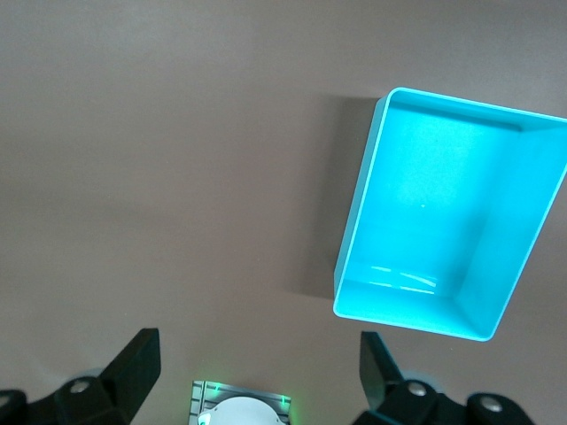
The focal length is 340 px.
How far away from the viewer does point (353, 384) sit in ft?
2.166

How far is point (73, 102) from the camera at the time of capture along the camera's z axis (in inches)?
20.56

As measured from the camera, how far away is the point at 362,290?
0.568 metres

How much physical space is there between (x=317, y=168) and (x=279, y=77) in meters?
0.147

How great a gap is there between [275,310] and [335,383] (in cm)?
19.8

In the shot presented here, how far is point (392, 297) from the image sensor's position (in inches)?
22.35

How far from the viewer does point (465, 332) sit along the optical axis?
509 millimetres

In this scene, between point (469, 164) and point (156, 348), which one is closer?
point (156, 348)

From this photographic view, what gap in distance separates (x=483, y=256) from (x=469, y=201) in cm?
9.1

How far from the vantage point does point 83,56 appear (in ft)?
1.648

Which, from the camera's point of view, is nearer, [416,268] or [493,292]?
[493,292]

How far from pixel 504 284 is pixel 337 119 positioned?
341 millimetres

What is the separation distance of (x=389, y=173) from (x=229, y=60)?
0.294 metres

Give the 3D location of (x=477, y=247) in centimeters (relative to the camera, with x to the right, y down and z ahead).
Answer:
(31.9, 5.6, 56.8)

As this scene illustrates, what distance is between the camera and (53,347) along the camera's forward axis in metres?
0.661

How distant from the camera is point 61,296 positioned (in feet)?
2.051

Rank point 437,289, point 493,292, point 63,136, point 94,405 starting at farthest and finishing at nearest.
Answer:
point 437,289, point 63,136, point 493,292, point 94,405

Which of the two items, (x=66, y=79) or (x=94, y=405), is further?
(x=66, y=79)

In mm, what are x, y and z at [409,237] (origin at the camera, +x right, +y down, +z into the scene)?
(206, 40, 568)

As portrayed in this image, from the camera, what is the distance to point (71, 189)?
1.850 ft

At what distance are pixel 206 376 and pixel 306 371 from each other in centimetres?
19.5

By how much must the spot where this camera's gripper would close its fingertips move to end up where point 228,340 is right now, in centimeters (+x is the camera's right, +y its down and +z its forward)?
(-9.7, 17.7, 47.7)

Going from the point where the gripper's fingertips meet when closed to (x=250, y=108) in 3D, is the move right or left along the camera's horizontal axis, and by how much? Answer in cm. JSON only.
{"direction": "left", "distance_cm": 4.3}

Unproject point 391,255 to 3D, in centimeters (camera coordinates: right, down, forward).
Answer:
(17.8, 7.0, 57.8)

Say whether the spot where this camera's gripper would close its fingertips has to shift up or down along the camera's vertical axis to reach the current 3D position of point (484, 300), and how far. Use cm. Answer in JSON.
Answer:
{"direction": "down", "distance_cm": 7.4}

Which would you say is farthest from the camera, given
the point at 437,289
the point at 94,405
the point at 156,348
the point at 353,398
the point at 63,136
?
the point at 353,398

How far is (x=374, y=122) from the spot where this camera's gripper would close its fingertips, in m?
0.394
